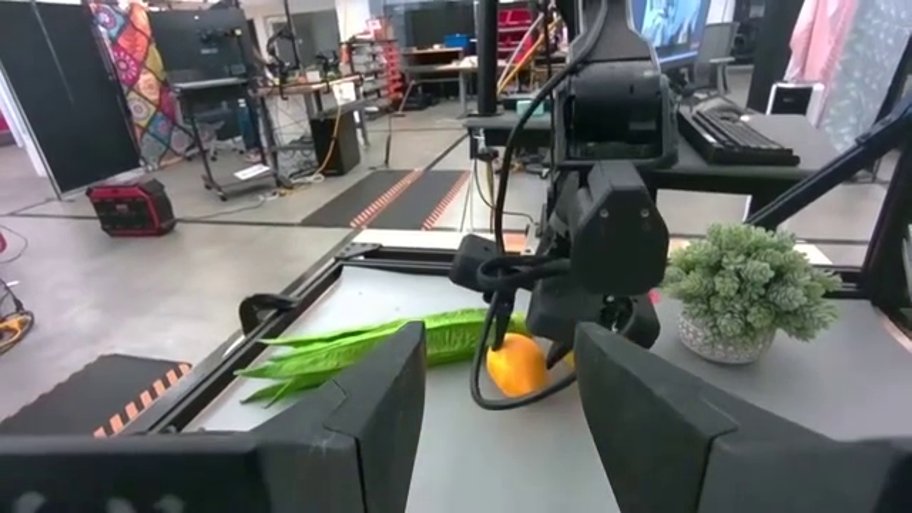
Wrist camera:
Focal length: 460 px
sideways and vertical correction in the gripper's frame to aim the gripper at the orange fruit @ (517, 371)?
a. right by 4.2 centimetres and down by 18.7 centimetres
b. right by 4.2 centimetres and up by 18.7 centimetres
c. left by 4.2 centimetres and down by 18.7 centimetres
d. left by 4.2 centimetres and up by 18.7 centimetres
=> a.
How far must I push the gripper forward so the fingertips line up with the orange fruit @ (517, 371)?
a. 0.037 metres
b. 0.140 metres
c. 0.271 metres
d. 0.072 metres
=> c.
